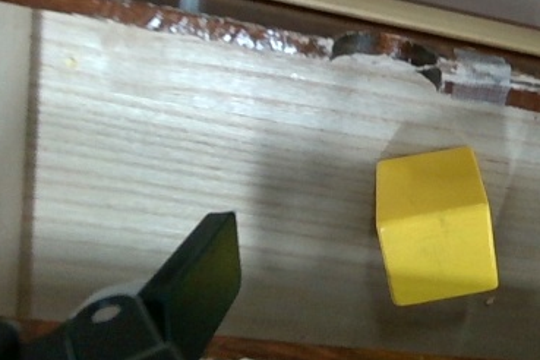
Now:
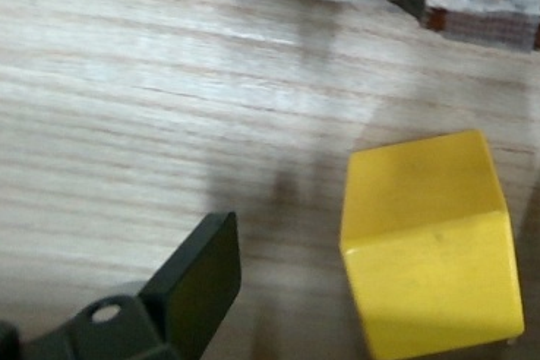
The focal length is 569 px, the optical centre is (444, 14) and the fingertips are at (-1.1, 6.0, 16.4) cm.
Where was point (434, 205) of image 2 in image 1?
[439, 199]
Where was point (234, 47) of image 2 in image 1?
[299, 86]
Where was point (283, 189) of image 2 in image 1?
[328, 186]
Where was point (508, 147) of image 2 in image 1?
[490, 158]
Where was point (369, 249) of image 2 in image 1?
[395, 228]
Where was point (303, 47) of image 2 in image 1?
[348, 87]
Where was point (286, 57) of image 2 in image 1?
[335, 94]
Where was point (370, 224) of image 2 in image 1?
[395, 211]
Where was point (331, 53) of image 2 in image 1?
[367, 91]
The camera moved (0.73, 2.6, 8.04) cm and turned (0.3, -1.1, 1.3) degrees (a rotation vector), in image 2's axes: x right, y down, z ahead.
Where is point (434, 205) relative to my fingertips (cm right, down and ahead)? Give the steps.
Same point in image 1: (439, 199)
Lens distortion: small
With the camera's turn undone = (439, 199) rotated by (-0.3, 1.1, -1.3) degrees = (454, 202)
Disparity in x = 454 - 434 = 20 px
Pixels from centre = 454 - 444 = 10 px
Depth = (focal length * move right - pixels from centre * move ahead) / disparity = (569 * 0.73 - 10 * 8.04) / 20 = (415.37 - 80.4) / 20 = 334.97 / 20 = 16.7 cm
Right of the camera = (x - centre x) * depth / focal length = (434 - 444) * 16.7 / 569 = -0.3 cm
Down from the camera = (y - centre y) * depth / focal length = (205 - 14) * 16.7 / 569 = 5.6 cm
Offset = (right, down, depth) - fingertips = (-0.3, 5.6, 16.7) - (-1.1, 6.0, 16.4) = (0.8, -0.4, 0.3) cm
Between the fingers? yes
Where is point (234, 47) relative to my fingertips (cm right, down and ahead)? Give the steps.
Same point in image 1: (299, 86)
Lens distortion: small
With the camera's turn undone = (299, 86) rotated by (-0.3, 1.1, -1.3) degrees = (312, 92)
Disparity in x = 312 - 234 = 78 px
Pixels from centre = 312 - 444 = -132 px
Depth = (focal length * move right - pixels from centre * move ahead) / disparity = (569 * 0.73 - (-132) * 8.04) / 78 = (415.37 - (-1061.28)) / 78 = 1476.65 / 78 = 18.9 cm
Right of the camera = (x - centre x) * depth / focal length = (234 - 444) * 18.9 / 569 = -7.0 cm
Down from the camera = (y - centre y) * depth / focal length = (47 - 14) * 18.9 / 569 = 1.1 cm
Offset = (right, down, depth) - fingertips = (-7.0, 1.1, 18.9) - (-1.1, 6.0, 16.4) = (-5.9, -4.9, 2.5) cm
Between the fingers? no
